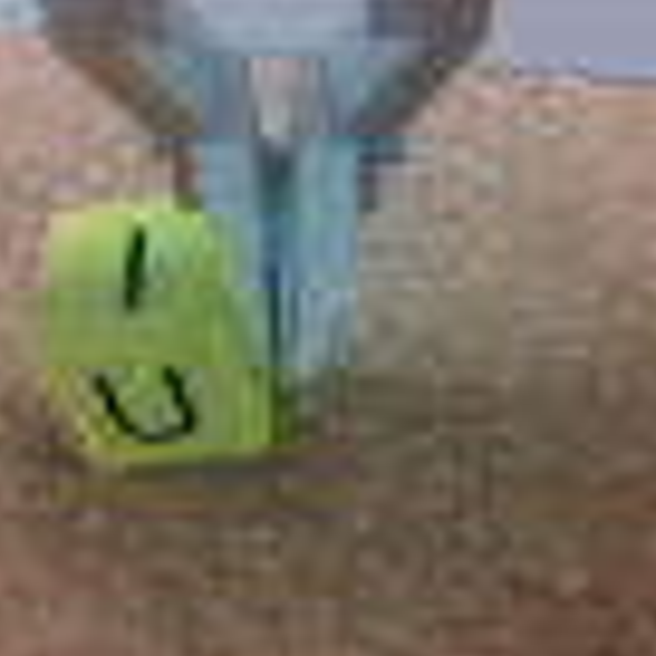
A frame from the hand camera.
**Question:** From the camera's point of view, which is nearer: the yellow red block at pixel (168, 342) or point (120, 130)?
**Answer:** the yellow red block at pixel (168, 342)

**Question:** How far does the camera sit from point (477, 352) in centimetres? A rough figure will do.
**Answer:** 21 cm

**Question:** Checking: how far is point (236, 622) from my camera right now in centimetres? A rough figure will do.
**Answer:** 17 cm

**Question:** Tell me how far it is between the yellow red block at pixel (168, 342) and point (284, 506). In centimetres, please. A rough figure will do.
**Answer:** 4 cm

**Question:** How far are point (72, 313) and point (236, 622) from each other in centimetres? A rough figure will do.
**Answer:** 6 cm

**Question:** Can you tell how far point (284, 506) is from the camera in centimetres? A rough figure will do.
**Answer:** 19 cm

**Question:** Which is nearer to the camera, would you say: point (332, 352) or point (72, 313)?
**Answer:** point (72, 313)

